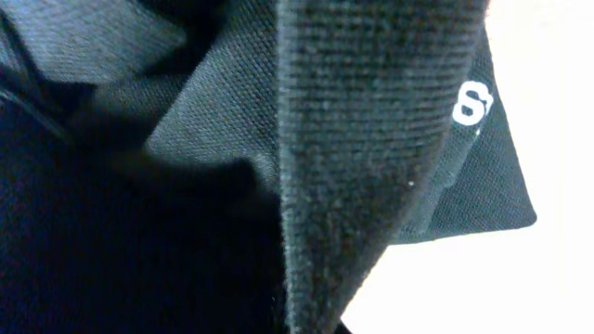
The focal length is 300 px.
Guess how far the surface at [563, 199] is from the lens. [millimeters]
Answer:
101mm.
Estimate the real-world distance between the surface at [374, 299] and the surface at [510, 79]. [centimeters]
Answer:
10.5cm.
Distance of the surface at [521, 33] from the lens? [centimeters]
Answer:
9.2cm.
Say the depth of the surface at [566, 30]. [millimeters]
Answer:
88mm.
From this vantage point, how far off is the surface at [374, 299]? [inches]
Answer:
5.5in.
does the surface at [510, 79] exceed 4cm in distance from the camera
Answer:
Yes.
